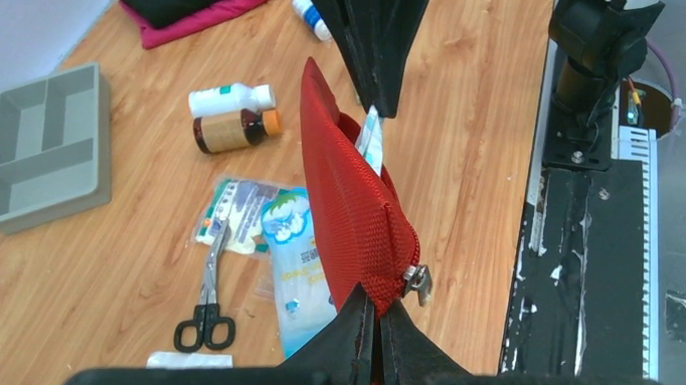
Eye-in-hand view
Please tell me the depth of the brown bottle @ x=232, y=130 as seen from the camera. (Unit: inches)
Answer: 20.1 in
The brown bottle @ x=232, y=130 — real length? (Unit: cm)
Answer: 10.0 cm
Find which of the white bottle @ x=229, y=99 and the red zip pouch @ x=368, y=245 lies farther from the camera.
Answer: the white bottle
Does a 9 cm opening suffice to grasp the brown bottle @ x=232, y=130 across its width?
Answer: yes
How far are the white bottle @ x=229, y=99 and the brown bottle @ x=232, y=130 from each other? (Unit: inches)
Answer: 1.8 in
